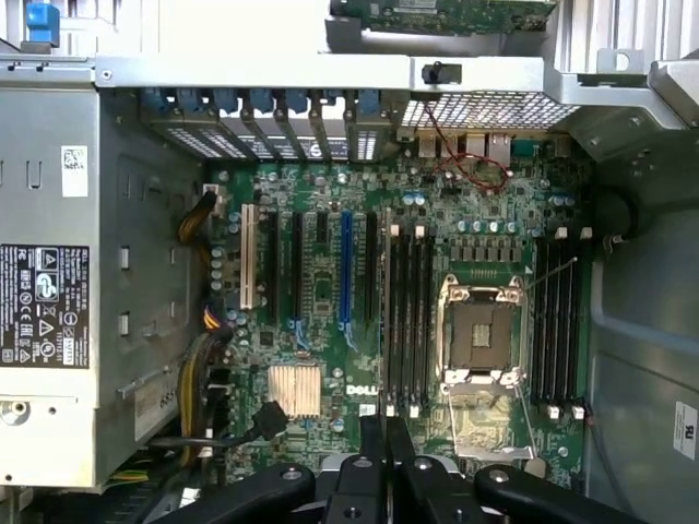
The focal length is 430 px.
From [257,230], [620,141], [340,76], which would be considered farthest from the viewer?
[257,230]

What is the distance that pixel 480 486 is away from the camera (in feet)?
0.297

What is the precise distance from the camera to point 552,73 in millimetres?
216

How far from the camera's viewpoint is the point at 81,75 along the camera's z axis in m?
0.213

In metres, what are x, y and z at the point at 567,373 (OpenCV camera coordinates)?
(0.187, 0.091, 0.365)

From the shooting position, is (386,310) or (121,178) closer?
(121,178)

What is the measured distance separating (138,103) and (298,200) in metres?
0.146

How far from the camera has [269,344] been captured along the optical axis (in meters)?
0.370

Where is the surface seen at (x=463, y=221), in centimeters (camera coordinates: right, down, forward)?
(9.7, -3.9, 36.2)

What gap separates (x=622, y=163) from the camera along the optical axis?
31.9cm

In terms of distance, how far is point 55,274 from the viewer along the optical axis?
221 millimetres

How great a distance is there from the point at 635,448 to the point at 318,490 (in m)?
0.308

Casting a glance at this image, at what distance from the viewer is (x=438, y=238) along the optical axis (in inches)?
14.40

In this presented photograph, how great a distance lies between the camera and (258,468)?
14.79 inches

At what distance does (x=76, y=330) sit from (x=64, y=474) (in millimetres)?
78

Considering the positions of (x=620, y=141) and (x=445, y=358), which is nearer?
(x=620, y=141)

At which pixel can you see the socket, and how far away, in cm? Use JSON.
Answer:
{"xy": [477, 333], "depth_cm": 36.7}

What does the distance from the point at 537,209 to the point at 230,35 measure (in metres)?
0.309
